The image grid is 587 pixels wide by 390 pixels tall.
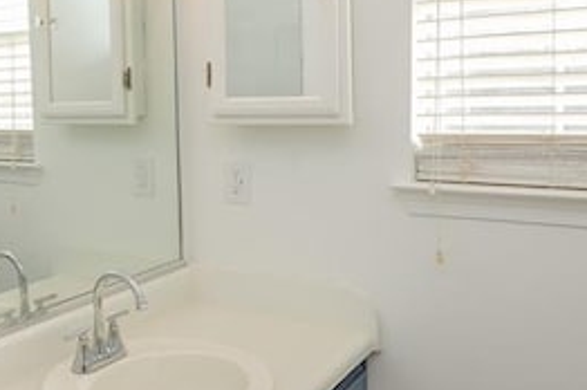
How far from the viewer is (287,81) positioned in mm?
1722

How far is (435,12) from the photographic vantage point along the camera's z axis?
64.6 inches

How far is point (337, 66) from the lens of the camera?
5.42ft

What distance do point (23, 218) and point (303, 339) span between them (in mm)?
743

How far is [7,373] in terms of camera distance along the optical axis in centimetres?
139

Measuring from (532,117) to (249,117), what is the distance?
25.2 inches

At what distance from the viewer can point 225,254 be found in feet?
6.48

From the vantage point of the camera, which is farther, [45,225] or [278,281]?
[278,281]

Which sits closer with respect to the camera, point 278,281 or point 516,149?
point 516,149

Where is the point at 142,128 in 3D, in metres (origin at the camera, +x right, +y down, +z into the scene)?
(-0.42, -0.18, 1.84)

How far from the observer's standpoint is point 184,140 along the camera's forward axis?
1.96 metres

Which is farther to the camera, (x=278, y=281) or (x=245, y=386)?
(x=278, y=281)

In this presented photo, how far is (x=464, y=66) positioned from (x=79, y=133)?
3.06ft

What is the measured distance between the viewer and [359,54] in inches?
67.4

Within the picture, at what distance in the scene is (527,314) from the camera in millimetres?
1672

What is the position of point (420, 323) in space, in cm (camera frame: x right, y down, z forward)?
(29, 30, 177)

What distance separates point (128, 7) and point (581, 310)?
1.28 m

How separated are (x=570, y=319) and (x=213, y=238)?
892 mm

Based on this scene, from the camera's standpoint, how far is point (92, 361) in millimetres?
1485

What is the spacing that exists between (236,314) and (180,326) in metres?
0.17

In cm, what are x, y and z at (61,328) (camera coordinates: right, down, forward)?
(-54, 31, 154)
